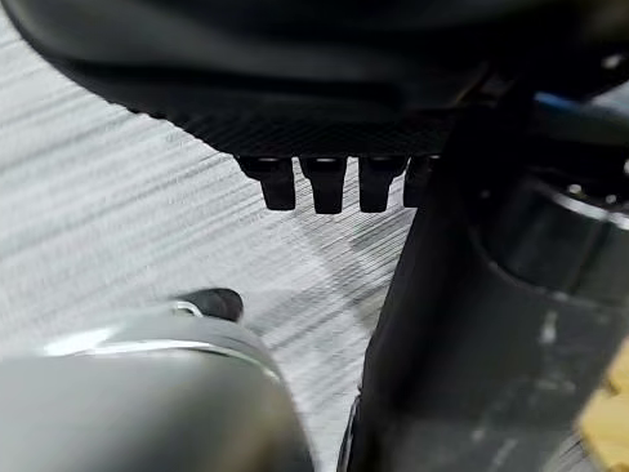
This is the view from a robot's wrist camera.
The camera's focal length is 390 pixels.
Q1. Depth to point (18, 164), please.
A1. 621mm

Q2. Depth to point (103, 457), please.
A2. 131mm

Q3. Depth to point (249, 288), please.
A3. 585mm

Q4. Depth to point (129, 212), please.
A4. 607mm

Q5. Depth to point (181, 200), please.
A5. 616mm

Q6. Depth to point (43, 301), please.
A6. 571mm

